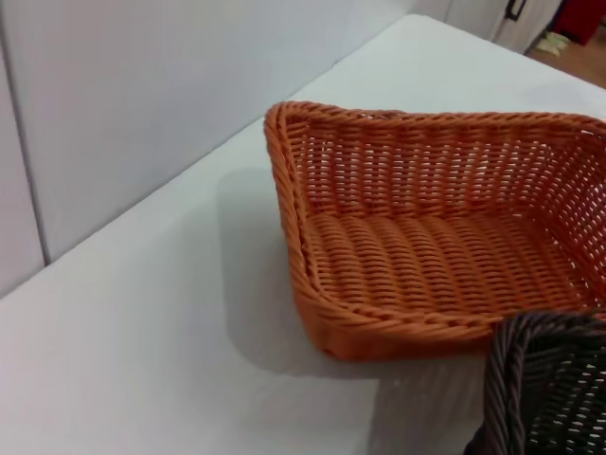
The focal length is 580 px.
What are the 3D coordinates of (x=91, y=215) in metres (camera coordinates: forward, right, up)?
(0.413, -0.146, 0.010)

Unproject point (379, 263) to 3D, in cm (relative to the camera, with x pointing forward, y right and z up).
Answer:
(43.3, 6.2, -2.5)

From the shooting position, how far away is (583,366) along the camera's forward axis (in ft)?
1.03

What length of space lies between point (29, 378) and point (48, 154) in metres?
0.13

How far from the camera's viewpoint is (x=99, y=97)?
1.183 ft

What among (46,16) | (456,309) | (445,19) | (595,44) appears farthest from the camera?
(595,44)

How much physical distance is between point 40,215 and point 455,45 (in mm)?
568

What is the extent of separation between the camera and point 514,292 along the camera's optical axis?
43.9 cm

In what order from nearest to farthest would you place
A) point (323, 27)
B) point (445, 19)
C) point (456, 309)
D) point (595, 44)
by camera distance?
point (456, 309)
point (323, 27)
point (445, 19)
point (595, 44)

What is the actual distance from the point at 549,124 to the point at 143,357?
1.178 feet

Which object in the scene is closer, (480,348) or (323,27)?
(480,348)

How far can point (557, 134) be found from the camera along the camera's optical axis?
0.47 m

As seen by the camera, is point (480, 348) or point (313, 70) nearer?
point (480, 348)

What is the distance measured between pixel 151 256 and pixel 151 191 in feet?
0.22

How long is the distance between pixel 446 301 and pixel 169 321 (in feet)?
0.65

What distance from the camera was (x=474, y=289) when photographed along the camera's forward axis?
0.43m

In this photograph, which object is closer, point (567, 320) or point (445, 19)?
point (567, 320)

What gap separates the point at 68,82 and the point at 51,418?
190 millimetres

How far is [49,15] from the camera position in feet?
0.98

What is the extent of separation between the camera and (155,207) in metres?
0.45

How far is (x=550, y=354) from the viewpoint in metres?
0.31

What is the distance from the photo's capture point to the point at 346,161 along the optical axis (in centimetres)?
45.2

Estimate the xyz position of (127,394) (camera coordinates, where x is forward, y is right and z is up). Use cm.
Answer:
(34.3, -10.0, -9.7)
